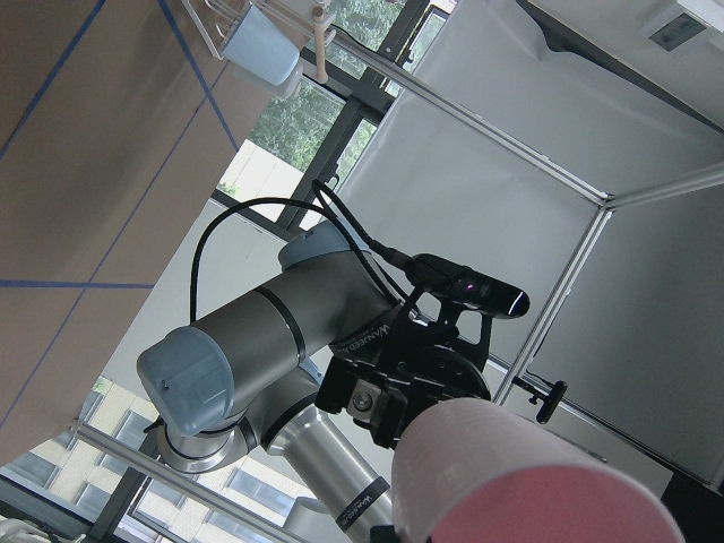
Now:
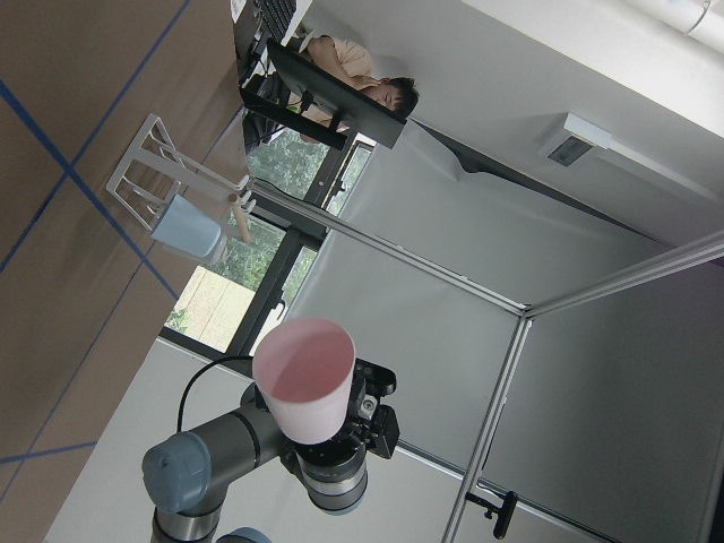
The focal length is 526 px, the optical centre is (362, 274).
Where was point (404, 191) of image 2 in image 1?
[478, 66]
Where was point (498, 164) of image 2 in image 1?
[588, 44]
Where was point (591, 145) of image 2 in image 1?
[704, 26]
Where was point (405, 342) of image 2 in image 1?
[459, 230]
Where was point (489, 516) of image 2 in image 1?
[534, 402]
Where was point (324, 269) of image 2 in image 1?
[384, 142]
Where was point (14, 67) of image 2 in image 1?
out of view
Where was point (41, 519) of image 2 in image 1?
[101, 350]
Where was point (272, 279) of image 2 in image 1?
[326, 154]
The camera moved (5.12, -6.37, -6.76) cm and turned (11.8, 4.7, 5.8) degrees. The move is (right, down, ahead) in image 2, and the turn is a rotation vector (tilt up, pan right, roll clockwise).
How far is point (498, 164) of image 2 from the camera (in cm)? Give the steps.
Match in image 1: (588, 44)
Lens distortion: small
Without the rotation = (588, 44) rotated by (-11.8, -4.7, -5.8) degrees = (509, 151)
Parallax in y = 151 - 164 = -13 px
Pixels from centre = 151 - 274 = -123 px
Depth = (focal length · move down - pixels from centre · move ahead) / parallax = (526 · (-6.37) - (-123) · (-6.76)) / (-13) = (-3350.62 - 831.48) / (-13) = -4182.1 / (-13) = 321.7 cm
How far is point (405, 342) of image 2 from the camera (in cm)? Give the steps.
Match in image 1: (459, 230)
Lens distortion: small
Without the rotation = (459, 230) rotated by (-11.8, -4.7, -5.8) degrees = (416, 331)
Parallax in x = 416 - 405 = 11 px
Pixels from centre = 416 - 362 = 54 px
Depth = (focal length · move right - pixels from centre · move ahead) / parallax = (526 · 5.12 - 54 · (-6.76)) / 11 = (2693.12 - (-365.04)) / 11 = 3058.16 / 11 = 278.0 cm
